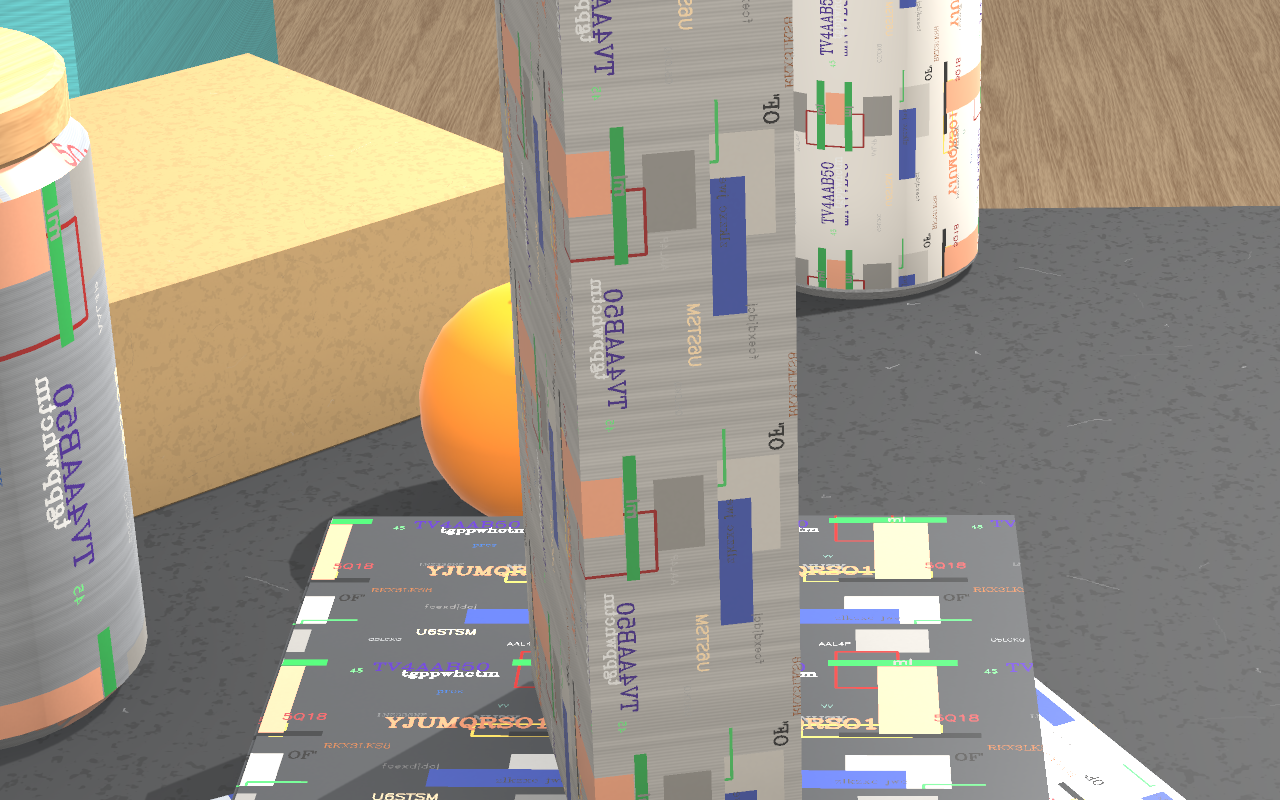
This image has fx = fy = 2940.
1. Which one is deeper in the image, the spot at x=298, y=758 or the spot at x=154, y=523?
The spot at x=154, y=523
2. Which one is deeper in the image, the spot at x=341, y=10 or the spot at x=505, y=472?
The spot at x=341, y=10
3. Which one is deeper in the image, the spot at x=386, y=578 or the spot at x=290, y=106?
The spot at x=290, y=106
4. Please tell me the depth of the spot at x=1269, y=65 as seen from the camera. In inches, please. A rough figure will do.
Approx. 122in
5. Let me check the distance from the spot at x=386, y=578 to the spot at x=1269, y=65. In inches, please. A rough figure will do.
Approx. 102in
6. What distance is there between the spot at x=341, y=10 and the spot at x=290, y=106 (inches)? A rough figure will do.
Approx. 100in
